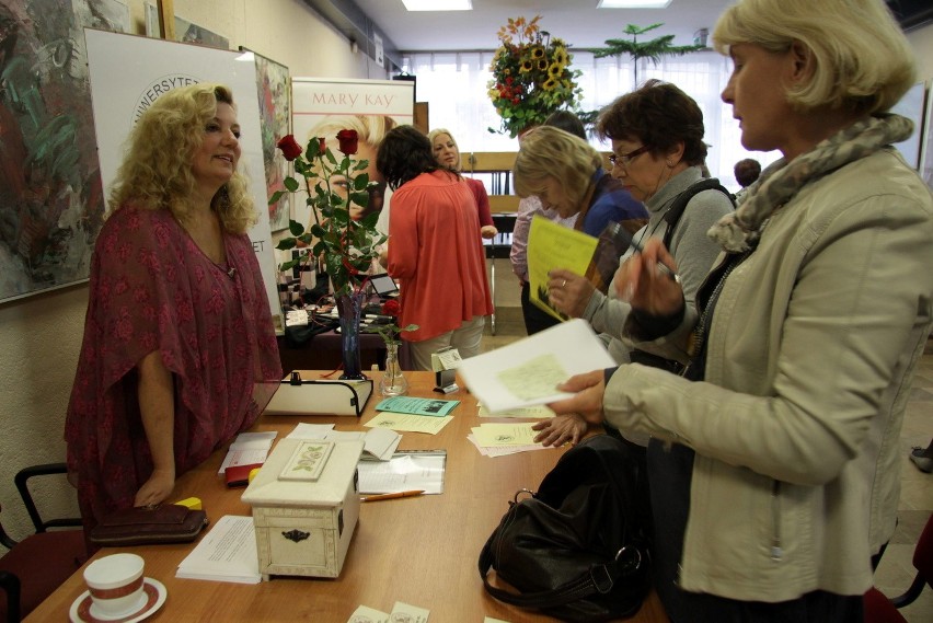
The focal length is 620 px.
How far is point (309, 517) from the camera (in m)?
1.109
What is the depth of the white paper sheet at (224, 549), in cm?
118.7
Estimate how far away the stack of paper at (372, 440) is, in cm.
167.0
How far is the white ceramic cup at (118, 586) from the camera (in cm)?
101.2
